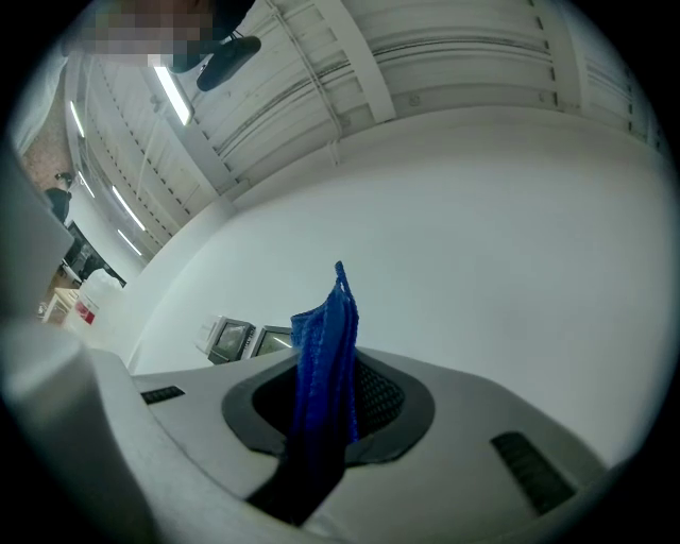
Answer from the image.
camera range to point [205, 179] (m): 1.4
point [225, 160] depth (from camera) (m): 1.5
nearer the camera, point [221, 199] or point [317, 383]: point [317, 383]
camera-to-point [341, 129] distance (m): 1.1
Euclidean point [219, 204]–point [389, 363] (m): 2.0
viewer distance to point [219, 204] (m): 1.4
